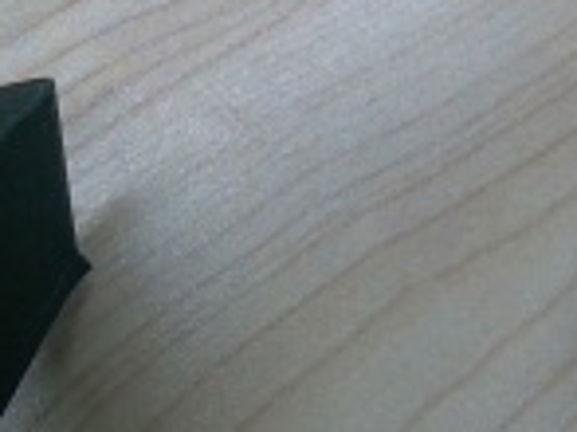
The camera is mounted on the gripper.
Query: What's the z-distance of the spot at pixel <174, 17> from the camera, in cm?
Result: ~12.1 cm
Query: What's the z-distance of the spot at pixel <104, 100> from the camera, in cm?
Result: ~11.7 cm
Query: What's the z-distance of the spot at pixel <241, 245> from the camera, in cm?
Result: ~10.9 cm
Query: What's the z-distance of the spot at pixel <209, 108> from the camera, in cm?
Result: ~11.6 cm
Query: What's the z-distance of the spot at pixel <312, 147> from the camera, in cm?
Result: ~11.3 cm
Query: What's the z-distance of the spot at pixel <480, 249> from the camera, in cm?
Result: ~10.7 cm
